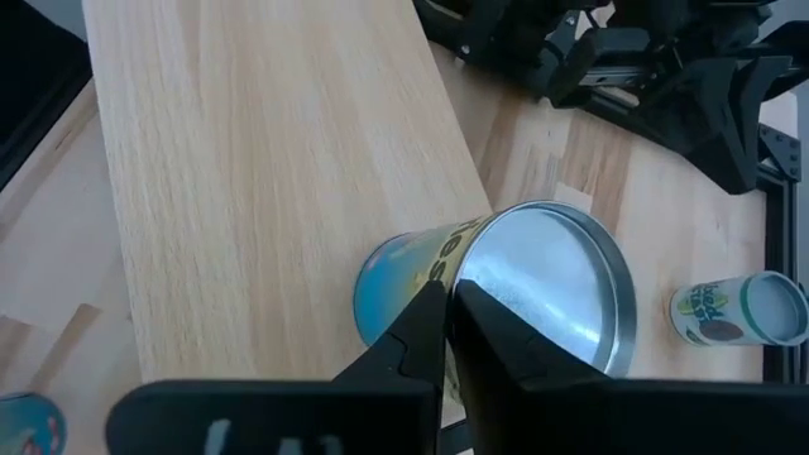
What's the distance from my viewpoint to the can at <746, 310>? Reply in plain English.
Roughly 352 millimeters from the viewpoint.

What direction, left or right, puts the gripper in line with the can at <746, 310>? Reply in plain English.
Going by the photo, right.

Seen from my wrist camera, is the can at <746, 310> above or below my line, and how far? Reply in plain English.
Around 135 millimeters down, I think.

